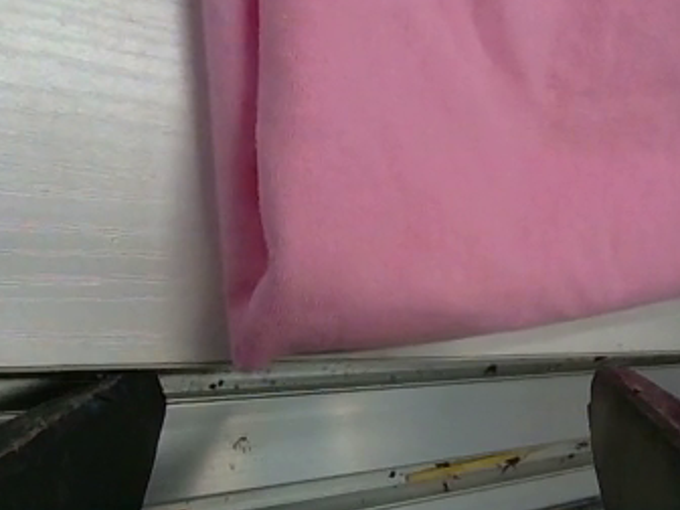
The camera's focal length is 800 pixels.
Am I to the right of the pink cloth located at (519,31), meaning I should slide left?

nope

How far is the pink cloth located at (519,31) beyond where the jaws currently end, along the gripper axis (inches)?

2.8 in.

